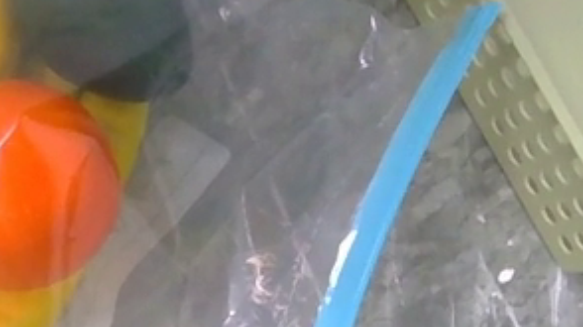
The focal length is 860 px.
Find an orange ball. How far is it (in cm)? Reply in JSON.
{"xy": [12, 167], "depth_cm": 28.7}
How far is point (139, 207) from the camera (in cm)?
38.7
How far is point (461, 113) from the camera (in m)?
0.397
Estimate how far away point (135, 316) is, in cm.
38.5
